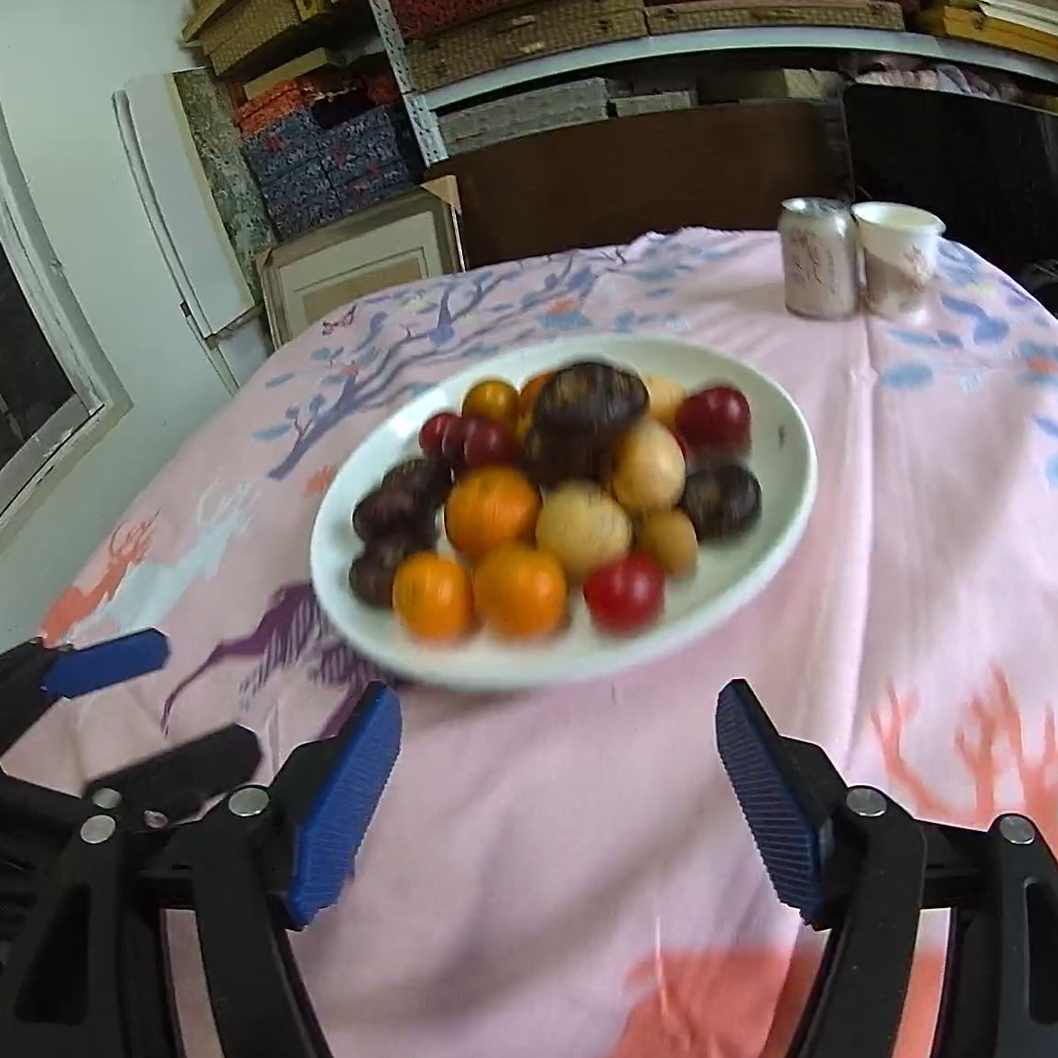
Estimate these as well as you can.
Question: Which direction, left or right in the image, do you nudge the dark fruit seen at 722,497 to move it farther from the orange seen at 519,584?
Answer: right

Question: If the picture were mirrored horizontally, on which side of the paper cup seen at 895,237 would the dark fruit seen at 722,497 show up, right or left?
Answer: right

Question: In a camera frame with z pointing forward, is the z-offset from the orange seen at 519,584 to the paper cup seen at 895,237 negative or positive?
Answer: positive

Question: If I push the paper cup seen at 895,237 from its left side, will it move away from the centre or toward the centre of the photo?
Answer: away from the centre

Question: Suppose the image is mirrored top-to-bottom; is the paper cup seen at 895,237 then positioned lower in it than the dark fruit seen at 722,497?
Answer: yes

